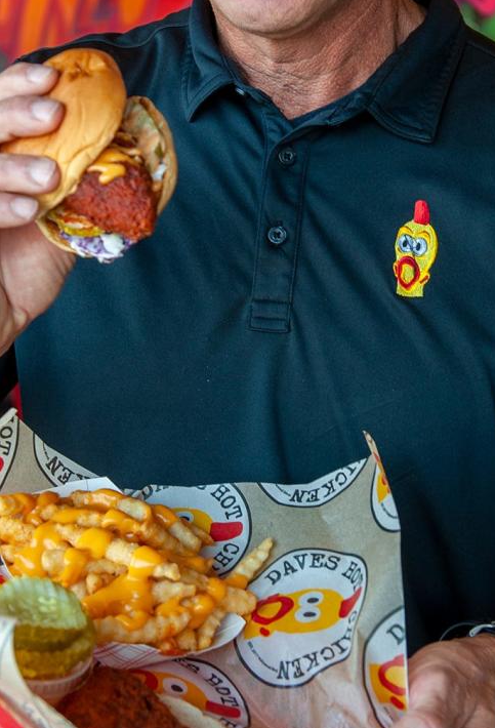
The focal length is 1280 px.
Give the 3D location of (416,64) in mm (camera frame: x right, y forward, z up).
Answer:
(210, 1559, 371)

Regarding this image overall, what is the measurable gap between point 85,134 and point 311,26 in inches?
15.1

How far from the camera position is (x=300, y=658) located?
52.6 inches

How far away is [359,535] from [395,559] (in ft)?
0.23

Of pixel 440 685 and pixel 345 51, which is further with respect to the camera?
pixel 345 51

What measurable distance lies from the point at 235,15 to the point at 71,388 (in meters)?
0.49

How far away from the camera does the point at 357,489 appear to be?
1.35 m

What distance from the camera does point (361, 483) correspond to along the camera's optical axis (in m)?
1.34

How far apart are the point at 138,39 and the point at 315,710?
0.96 m

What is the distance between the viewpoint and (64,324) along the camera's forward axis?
1.58 meters

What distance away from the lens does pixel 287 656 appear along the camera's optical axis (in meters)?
1.35

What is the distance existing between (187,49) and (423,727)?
0.98 meters

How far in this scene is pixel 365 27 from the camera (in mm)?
1609

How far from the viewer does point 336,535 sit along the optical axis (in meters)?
1.36

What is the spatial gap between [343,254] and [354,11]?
321 millimetres

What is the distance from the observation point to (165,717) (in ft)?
4.20

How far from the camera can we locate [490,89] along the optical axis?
1.59 metres

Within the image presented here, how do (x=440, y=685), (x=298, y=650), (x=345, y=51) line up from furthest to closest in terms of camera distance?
(x=345, y=51)
(x=298, y=650)
(x=440, y=685)

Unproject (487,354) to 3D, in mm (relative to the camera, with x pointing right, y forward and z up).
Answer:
(275, 1470, 11)

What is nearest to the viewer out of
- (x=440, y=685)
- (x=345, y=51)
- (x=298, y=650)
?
(x=440, y=685)

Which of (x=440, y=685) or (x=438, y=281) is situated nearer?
(x=440, y=685)

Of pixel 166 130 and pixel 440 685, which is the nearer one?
pixel 440 685

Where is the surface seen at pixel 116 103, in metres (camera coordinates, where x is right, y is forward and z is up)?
(-0.14, 1.32, 0.27)
